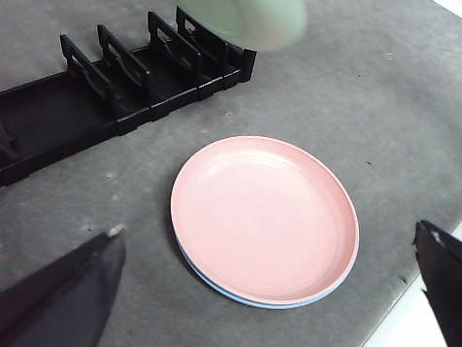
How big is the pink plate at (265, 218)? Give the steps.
True size ≈ 19.9 cm
Opposite edges: (177, 177), (352, 264)
Size in pixels = √((352 − 177)² + (264 − 177)²) = 195 px
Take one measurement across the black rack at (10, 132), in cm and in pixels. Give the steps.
True size ≈ 13.0 cm
Opposite edges: (63, 35), (108, 138)
Size in pixels = √((108 − 63)² + (138 − 35)²) = 112 px
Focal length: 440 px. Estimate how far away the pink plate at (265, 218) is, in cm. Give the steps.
Depth = focal length × true size / size in pixels = 440 × 19.9 / 195 = 44.9 cm
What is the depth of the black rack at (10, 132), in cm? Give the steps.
Depth = focal length × true size / size in pixels = 440 × 13.0 / 112 = 51.1 cm
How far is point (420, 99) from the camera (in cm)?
71.8
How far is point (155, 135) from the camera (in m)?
0.542
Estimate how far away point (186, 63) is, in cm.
61.0
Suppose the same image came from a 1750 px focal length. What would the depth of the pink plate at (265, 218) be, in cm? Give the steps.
Depth = focal length × true size / size in pixels = 1750 × 19.9 / 195 = 178.6 cm
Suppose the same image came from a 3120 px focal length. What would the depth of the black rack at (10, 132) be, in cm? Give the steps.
Depth = focal length × true size / size in pixels = 3120 × 13.0 / 112 = 362.1 cm
